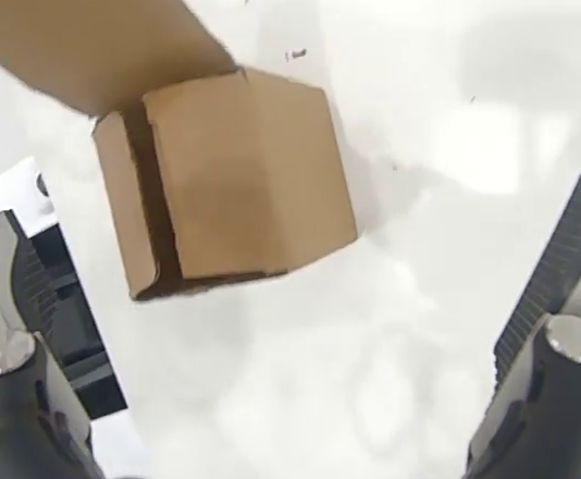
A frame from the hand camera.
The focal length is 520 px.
Q: How far into the scene is the surface at [375, 263], counting from the camera? Roughly is fine.
A: 26 cm
Q: How far into the scene is the surface at [394, 188], counting from the camera? Roughly is fine.
A: 25 cm
Q: How far into the scene is the surface at [481, 183], counting from the camera? Roughly is fine.
A: 23 cm
Q: How far into the scene is the surface at [455, 413], counting from the camera? Roughly is fine.
A: 25 cm
